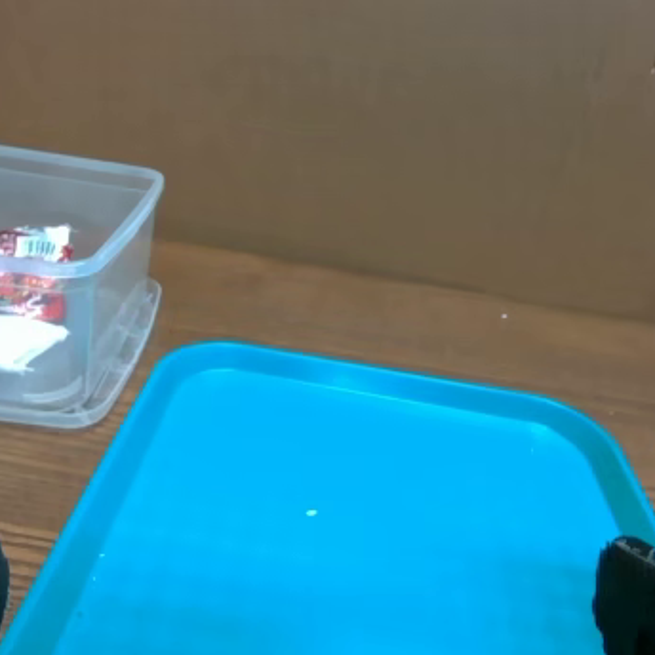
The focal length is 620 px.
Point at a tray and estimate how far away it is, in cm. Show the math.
Pixel: (347, 520)
Edges: (74, 513), (651, 511)
Apparent size = √((651 − 74)² + (513 − 511)²) = 577 px
Real size ≈ 30.9 cm
Distance from the camera = focal length × real size / apparent size = 620 × 30.9 / 577 = 33.2 cm
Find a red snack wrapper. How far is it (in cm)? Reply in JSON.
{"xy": [21, 294], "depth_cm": 32.1}
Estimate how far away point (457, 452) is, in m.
0.390
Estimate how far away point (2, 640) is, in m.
0.232
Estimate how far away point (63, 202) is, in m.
0.447
